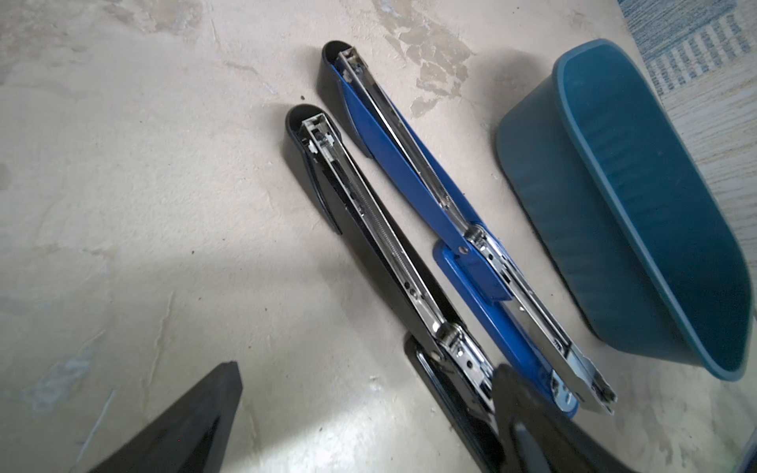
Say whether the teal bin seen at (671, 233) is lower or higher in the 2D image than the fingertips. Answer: higher
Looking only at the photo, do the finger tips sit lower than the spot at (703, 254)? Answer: yes
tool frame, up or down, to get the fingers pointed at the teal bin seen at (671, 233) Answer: down
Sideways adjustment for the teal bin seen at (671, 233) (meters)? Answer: 0.315 m right
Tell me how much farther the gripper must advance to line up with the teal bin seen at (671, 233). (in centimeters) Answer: 17.2 cm
